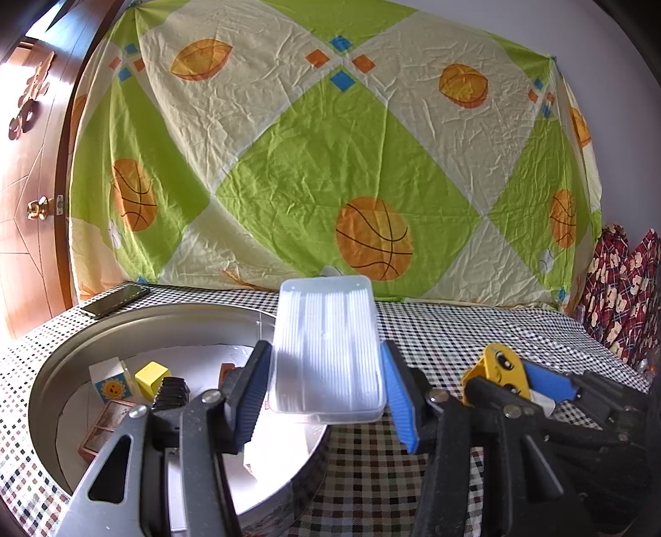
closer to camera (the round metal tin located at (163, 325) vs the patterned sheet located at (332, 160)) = round metal tin
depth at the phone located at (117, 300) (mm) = 372
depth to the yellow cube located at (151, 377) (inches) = 7.0
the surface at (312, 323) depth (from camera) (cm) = 12.7
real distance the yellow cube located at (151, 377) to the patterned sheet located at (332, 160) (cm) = 42.2
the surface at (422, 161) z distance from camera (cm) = 44.4
